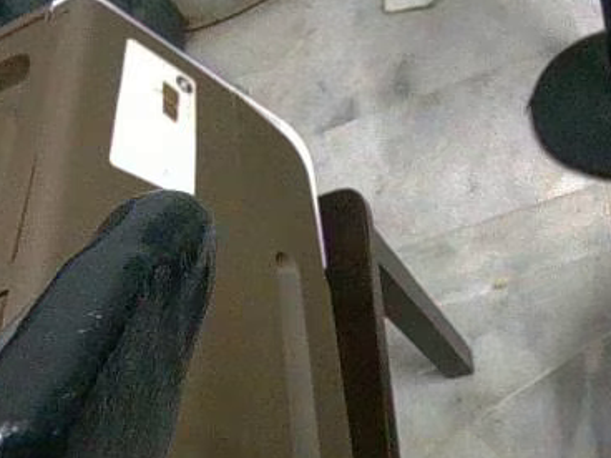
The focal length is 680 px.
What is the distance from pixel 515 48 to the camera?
43.55 inches

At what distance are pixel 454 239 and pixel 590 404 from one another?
303 mm

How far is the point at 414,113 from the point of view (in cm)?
113.8

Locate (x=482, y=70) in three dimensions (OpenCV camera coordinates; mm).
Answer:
(300, -270, 1116)

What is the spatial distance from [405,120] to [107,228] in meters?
1.09

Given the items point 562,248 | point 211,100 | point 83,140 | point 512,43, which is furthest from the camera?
point 512,43

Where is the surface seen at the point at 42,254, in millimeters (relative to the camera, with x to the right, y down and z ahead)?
(-107, 10, 290)

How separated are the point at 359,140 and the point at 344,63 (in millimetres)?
189

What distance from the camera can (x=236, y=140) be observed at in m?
0.43

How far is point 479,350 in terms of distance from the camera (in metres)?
0.90

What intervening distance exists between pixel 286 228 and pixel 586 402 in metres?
0.57

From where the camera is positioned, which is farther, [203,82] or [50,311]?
[203,82]

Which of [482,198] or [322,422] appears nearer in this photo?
[322,422]

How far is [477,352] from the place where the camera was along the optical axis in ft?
2.96

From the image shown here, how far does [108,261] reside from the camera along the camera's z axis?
0.249 ft

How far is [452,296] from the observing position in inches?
37.64

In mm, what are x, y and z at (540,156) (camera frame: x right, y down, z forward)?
(356, -109, 993)

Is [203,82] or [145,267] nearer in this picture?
[145,267]

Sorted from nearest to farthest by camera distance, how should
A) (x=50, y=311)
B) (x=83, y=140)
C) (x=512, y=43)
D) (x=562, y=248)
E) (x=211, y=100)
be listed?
(x=50, y=311) < (x=83, y=140) < (x=211, y=100) < (x=562, y=248) < (x=512, y=43)

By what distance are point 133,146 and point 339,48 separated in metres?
1.00

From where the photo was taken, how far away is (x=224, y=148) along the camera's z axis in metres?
0.42

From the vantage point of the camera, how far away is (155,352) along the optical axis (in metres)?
0.08

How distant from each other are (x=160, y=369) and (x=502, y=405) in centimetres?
84.7
